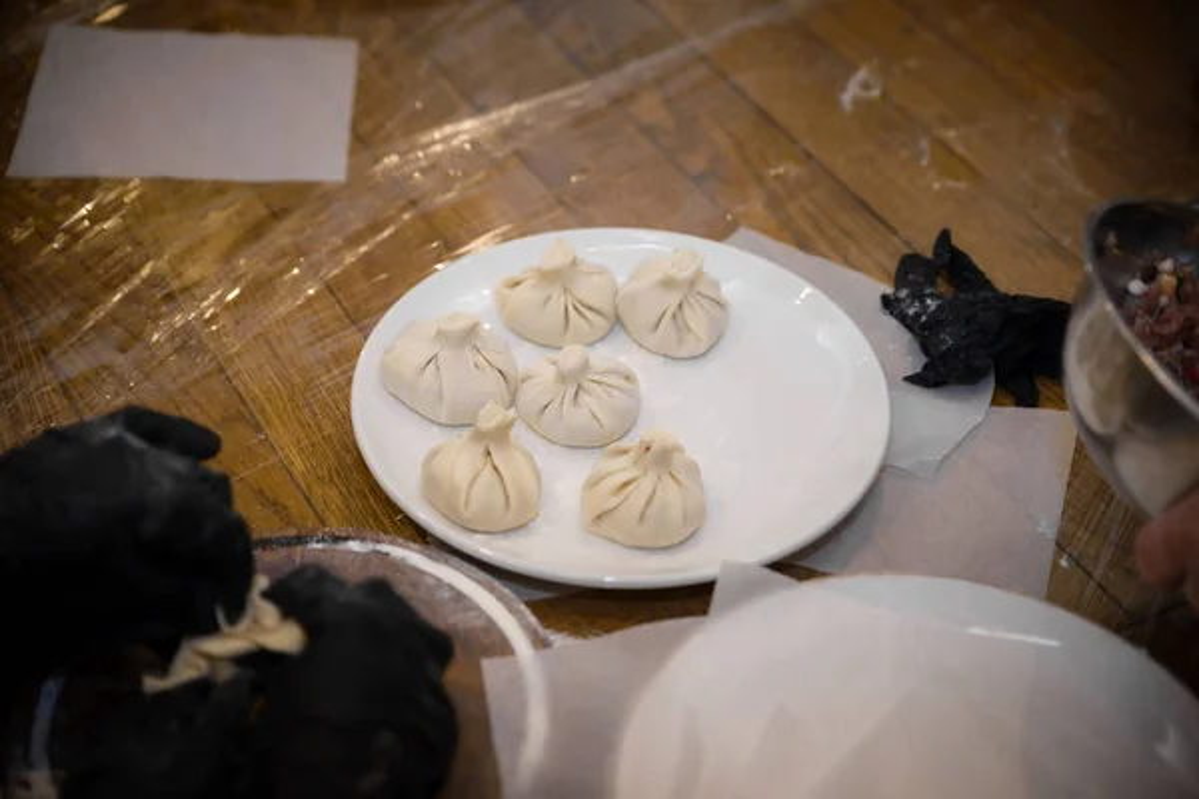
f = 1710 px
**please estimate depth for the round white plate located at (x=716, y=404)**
Around 87.4cm.

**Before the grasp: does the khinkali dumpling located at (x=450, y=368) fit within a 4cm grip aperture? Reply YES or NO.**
NO.

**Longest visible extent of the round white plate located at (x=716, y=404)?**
Around 26.9cm.

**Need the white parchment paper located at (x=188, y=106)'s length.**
Around 19.7cm.

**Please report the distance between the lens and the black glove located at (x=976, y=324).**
Around 90.7cm.

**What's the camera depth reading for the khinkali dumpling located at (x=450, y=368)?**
Around 84.3cm.

